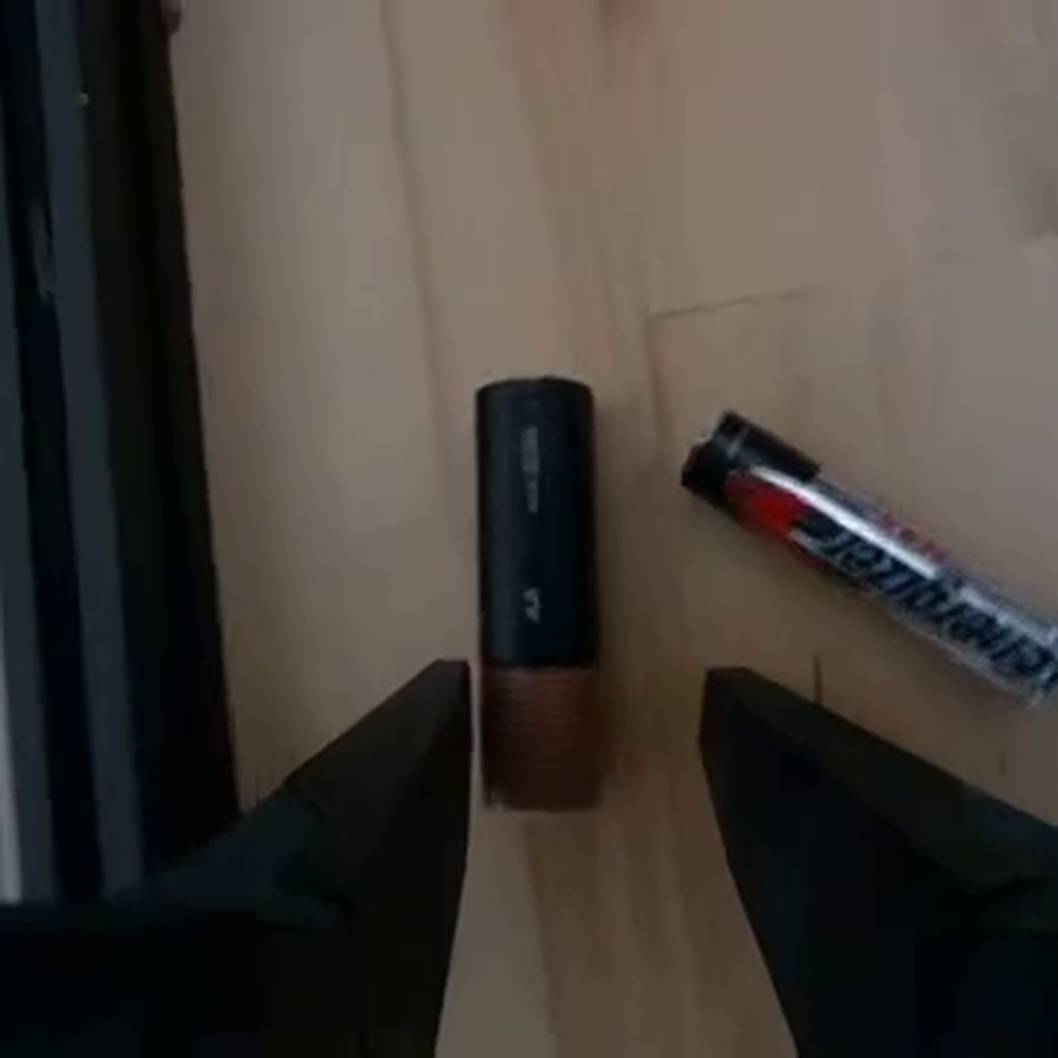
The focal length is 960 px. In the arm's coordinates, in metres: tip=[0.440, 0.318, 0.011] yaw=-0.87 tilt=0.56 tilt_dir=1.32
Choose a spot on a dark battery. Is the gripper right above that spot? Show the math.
Dark battery: at (539, 589)
Spot straight below the gripper: (585, 705)
Gap right in the picture: about -0.002 m
Gap up in the picture: about 0.013 m
Picture right, in the arm's axes = (cos(yaw), sin(yaw)) = (cos(-0.87), sin(-0.87)) = (0.645, -0.764)
Picture up, in the arm's axes = (-sin(yaw), cos(yaw)) = (0.764, 0.645)
Move = gap right * picture right + gap up * picture up = -0.002 * (0.645, -0.764) + 0.013 * (0.764, 0.645) = (0.009, 0.010) m
Target = tip + move = (0.440, 0.318) + (0.009, 0.010) = (0.449, 0.328) m
Length of the move = sqrt(0.009^2 + 0.010^2) = 0.013 m
Lined up (within 0.02 m)? 0.013 < 0.02, so yes
